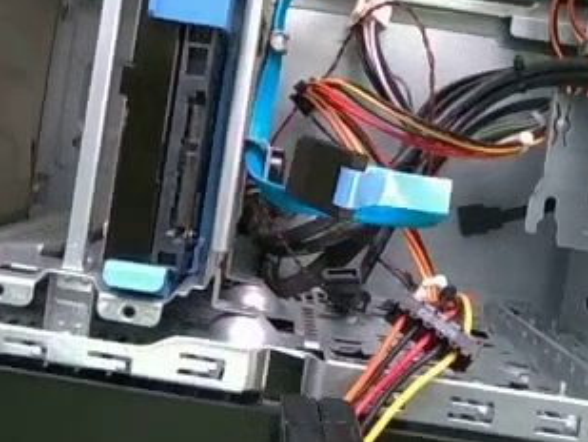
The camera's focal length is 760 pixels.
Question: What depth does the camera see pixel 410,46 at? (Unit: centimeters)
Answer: 34.6 centimeters

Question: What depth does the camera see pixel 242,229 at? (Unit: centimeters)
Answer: 32.4 centimeters

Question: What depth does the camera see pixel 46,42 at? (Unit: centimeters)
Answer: 33.5 centimeters

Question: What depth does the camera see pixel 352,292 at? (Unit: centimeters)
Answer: 30.0 centimeters

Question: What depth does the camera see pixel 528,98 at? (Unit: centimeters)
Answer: 33.6 centimeters

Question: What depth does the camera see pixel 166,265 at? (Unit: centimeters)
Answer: 20.7 centimeters

